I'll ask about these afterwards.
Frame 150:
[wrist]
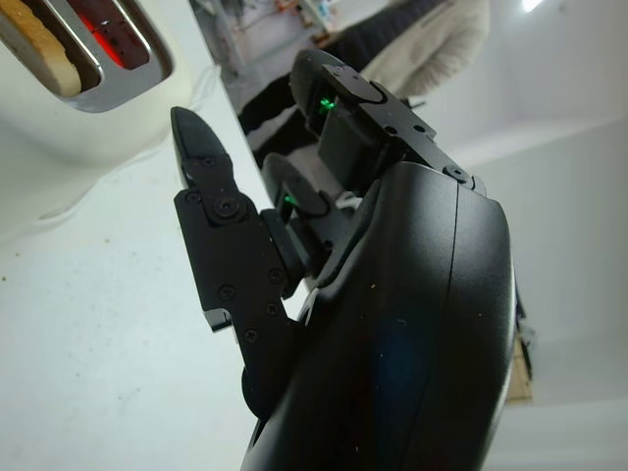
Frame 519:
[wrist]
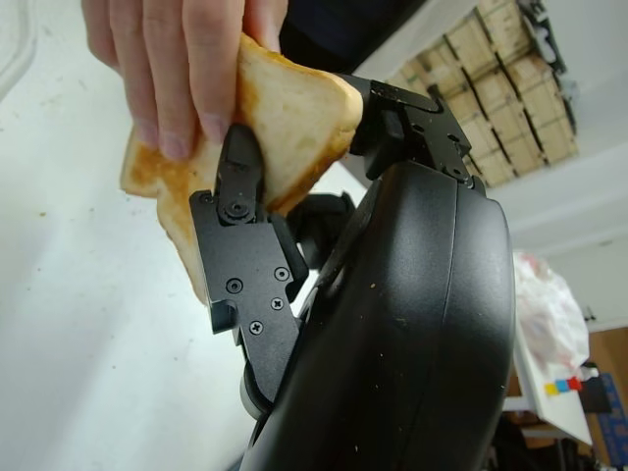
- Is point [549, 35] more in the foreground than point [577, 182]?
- Yes
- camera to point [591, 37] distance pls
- 2.111 m
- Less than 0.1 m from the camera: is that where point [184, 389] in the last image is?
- No
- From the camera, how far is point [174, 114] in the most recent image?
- 0.108 m
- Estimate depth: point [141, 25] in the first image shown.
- 0.154 m
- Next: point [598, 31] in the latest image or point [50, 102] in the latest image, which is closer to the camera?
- Point [50, 102] in the latest image
